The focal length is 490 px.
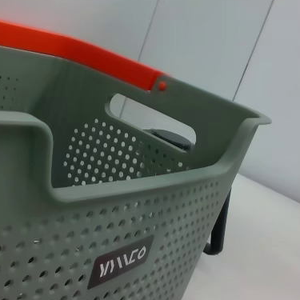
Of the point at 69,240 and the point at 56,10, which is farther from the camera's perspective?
the point at 56,10

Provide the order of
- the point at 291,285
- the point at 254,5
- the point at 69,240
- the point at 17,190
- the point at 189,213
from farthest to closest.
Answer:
the point at 254,5, the point at 291,285, the point at 189,213, the point at 69,240, the point at 17,190

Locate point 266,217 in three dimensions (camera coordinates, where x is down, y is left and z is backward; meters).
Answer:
(0.107, -0.182, -0.791)

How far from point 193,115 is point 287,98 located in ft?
1.743

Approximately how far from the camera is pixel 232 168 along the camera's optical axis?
373 millimetres

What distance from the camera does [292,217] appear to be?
0.835 meters

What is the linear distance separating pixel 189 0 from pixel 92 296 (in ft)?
1.773

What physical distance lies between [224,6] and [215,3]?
3.1 centimetres

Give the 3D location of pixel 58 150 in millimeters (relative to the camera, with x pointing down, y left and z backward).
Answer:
(0, 104, -546)

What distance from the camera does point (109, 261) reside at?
281mm

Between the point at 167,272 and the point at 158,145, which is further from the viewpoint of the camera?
the point at 158,145

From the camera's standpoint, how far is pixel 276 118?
95.7 centimetres

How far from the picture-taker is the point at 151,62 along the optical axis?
706 millimetres

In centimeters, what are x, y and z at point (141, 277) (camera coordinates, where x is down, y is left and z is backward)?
(8.5, 0.6, -32.7)

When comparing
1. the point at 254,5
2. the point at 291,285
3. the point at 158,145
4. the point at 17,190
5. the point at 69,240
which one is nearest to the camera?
the point at 17,190

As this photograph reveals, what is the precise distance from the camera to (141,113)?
746 millimetres

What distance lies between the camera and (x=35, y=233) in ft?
0.724

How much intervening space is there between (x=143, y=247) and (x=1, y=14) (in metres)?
0.284

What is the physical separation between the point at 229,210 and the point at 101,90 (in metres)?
0.337

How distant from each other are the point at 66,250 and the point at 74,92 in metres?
0.310

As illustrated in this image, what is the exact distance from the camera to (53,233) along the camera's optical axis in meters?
0.231

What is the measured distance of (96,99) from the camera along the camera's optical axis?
0.522 metres

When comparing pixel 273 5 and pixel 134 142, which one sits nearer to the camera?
pixel 134 142
